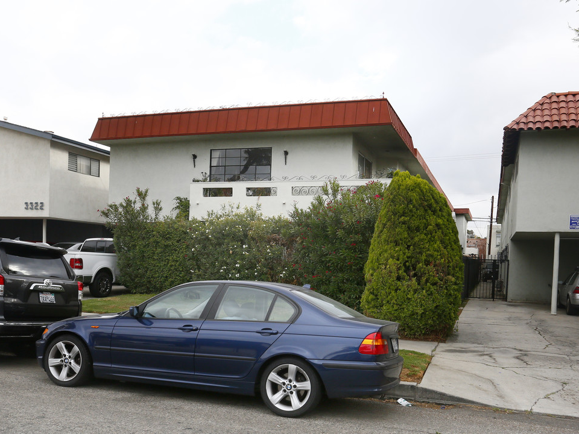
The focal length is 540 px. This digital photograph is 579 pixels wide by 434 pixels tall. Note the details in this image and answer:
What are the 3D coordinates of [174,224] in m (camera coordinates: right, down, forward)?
(-3.36, 0.22, 15.63)

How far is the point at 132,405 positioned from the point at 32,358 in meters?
3.42

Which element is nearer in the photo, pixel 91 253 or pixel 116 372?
pixel 116 372

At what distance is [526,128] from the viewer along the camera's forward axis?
1484cm

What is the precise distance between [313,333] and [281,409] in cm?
83

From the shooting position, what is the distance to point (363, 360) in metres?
5.23

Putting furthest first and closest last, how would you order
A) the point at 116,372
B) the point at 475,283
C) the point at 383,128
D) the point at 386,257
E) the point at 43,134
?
the point at 475,283 → the point at 43,134 → the point at 383,128 → the point at 386,257 → the point at 116,372

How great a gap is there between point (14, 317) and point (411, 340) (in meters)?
6.62

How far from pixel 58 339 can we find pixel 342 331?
3515 mm

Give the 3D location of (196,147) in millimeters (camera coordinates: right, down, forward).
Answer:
(-3569, -2668, 20601)

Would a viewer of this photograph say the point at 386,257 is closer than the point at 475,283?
Yes

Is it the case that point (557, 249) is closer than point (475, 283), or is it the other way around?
point (557, 249)

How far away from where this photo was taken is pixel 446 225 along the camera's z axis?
1043 cm

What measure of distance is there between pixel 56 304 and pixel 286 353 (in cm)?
418

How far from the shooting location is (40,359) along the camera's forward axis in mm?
6556

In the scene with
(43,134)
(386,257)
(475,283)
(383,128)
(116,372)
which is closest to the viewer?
(116,372)

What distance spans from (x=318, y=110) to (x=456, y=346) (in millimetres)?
10632

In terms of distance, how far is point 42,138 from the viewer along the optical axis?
21.4m

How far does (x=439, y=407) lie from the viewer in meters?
6.18

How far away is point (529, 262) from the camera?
2018 cm

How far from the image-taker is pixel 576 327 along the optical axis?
12.8 m

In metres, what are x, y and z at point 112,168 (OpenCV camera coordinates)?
(-7.14, -1.96, 21.69)

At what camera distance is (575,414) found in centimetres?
596
